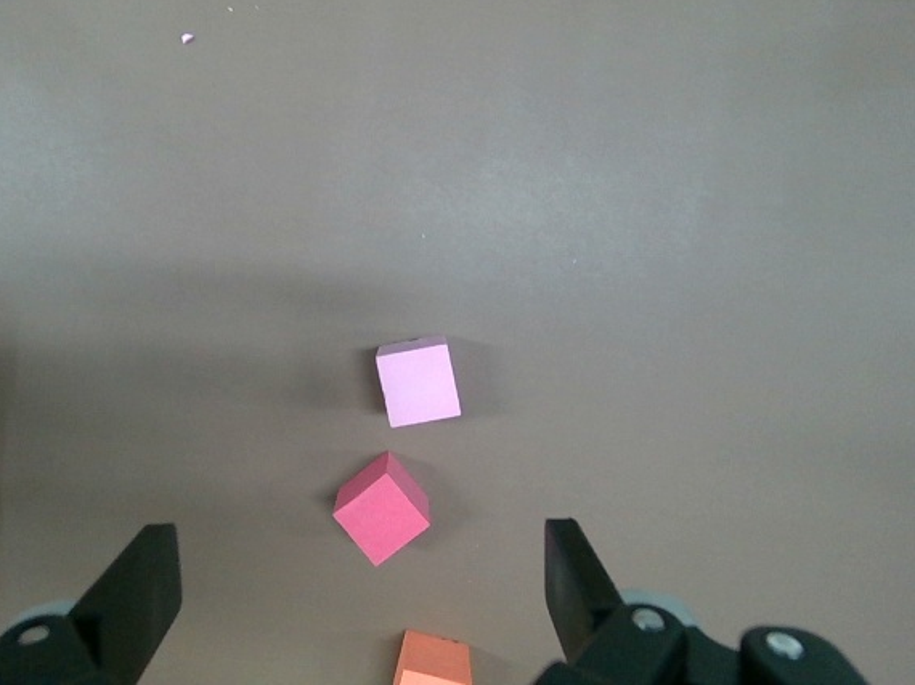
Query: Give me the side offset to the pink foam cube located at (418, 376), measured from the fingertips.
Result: In the left-right direction, the pink foam cube located at (418, 376) is displaced from the claw by 0.025 meters to the right.
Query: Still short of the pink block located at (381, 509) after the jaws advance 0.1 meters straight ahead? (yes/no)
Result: Yes
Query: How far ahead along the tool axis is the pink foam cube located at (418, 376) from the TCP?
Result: Projected onto the approach axis, the distance from the fingertips to the pink foam cube located at (418, 376) comes to 0.341 meters.
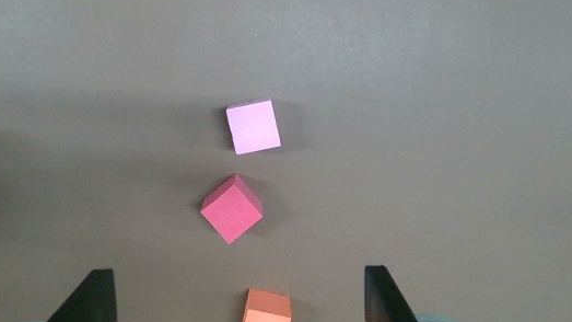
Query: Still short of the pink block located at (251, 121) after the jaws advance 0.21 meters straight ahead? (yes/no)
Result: Yes
